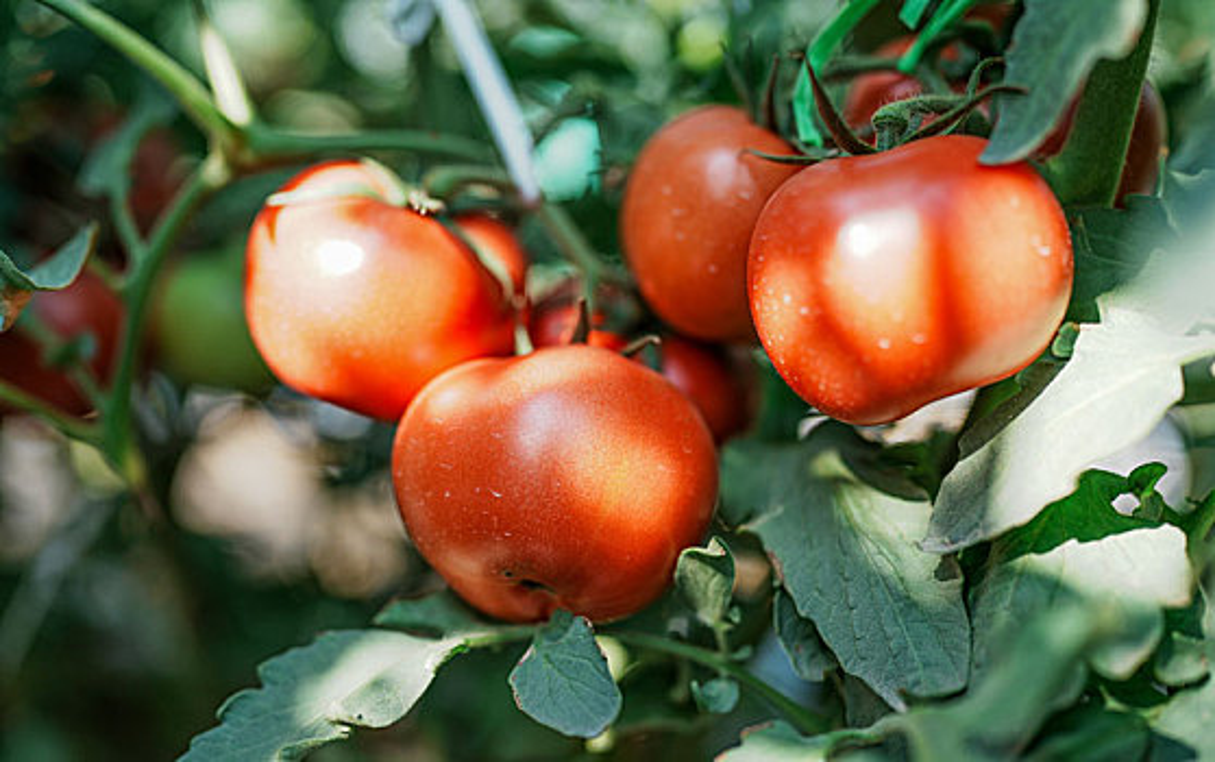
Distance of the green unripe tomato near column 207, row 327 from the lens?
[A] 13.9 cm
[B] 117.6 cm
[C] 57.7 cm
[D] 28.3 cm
[C] 57.7 cm
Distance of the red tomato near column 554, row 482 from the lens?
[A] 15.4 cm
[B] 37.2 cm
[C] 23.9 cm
[B] 37.2 cm
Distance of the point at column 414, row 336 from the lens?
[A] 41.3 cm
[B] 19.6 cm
[A] 41.3 cm
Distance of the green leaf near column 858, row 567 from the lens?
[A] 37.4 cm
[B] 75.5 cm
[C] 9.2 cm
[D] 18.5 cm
[A] 37.4 cm
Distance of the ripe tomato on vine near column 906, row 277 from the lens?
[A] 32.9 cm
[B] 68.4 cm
[A] 32.9 cm
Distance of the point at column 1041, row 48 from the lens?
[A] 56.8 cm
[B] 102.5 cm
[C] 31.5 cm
[C] 31.5 cm
